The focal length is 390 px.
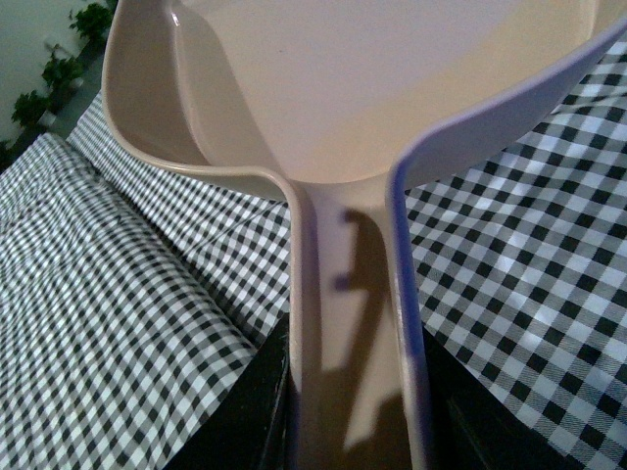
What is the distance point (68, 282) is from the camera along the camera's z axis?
1.719 ft

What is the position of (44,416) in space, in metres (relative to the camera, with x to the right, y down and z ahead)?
(-0.278, 0.183, 0.401)

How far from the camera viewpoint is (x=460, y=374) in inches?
2.95

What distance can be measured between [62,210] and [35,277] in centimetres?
13.8

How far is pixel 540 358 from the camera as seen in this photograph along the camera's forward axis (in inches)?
9.77

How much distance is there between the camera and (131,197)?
2.349 feet

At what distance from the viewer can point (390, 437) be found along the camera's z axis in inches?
3.15

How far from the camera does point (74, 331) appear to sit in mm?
453

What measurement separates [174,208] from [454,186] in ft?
1.408

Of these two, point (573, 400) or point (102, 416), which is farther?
point (102, 416)

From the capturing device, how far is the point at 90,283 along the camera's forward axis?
49.0 cm

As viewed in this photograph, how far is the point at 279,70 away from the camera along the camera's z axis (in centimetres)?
20.2

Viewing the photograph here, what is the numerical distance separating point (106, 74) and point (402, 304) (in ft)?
0.592

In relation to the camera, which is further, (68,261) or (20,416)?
(68,261)

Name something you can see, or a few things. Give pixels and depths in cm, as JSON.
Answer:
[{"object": "tray", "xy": [372, 79], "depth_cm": 17.7}]

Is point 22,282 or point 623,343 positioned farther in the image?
point 22,282

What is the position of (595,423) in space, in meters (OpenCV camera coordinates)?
(0.162, 0.106, 0.223)

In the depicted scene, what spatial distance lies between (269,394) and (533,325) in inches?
9.68
